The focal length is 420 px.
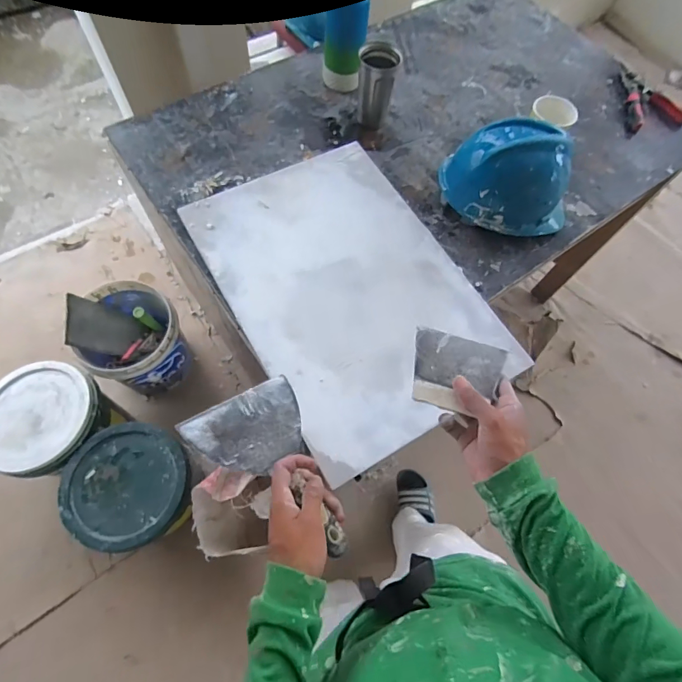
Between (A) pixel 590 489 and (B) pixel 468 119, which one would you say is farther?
(A) pixel 590 489

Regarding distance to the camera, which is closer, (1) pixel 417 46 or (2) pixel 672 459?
(1) pixel 417 46

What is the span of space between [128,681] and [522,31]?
6.867 feet

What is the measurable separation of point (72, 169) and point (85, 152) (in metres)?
0.107

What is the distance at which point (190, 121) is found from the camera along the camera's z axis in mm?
911

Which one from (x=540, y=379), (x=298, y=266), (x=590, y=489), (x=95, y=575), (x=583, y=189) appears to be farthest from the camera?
(x=540, y=379)

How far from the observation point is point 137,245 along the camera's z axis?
169.0cm

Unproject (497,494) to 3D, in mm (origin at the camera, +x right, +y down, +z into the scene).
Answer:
(152, 149, 405)

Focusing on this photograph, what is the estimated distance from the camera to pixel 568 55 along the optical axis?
3.557ft

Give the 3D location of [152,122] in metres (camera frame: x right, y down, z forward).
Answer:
(-0.405, -0.471, 0.898)

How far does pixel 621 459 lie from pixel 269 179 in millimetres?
1468

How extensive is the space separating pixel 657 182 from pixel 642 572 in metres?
1.176

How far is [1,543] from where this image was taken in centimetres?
125.5

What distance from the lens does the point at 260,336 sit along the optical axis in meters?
0.710

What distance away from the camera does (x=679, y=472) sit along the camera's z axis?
144.5 cm

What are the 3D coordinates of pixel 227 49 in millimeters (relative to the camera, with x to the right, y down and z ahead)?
(-370, -948, 1356)

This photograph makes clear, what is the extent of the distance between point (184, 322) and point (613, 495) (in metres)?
1.604

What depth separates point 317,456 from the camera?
25.19 inches

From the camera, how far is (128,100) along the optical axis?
4.419ft

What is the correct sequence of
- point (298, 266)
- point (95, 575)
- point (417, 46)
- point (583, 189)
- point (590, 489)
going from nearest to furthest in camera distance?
point (298, 266) → point (583, 189) → point (417, 46) → point (95, 575) → point (590, 489)

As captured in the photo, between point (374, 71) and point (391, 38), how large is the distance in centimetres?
35.4

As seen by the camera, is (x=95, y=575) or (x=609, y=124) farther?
(x=95, y=575)

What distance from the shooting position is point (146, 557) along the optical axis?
50.82 inches
